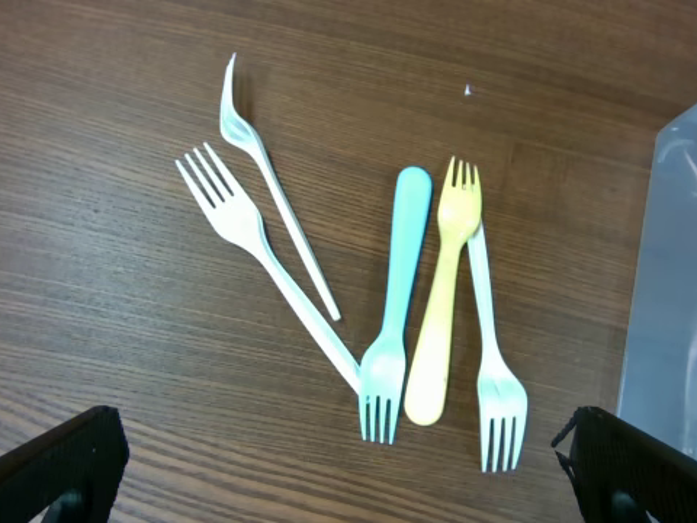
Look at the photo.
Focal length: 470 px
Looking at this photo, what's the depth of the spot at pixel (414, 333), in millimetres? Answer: The camera is 270 millimetres from the spot at pixel (414, 333).
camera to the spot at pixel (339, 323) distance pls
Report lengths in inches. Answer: Depth: 10.5 inches.
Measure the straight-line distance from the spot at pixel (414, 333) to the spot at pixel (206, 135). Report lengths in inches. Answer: Close to 6.7 inches.
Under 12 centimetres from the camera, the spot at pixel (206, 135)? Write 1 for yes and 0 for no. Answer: 0
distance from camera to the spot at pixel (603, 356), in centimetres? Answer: About 27.8 centimetres.
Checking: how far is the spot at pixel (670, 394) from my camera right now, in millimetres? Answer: Roughly 230 millimetres.
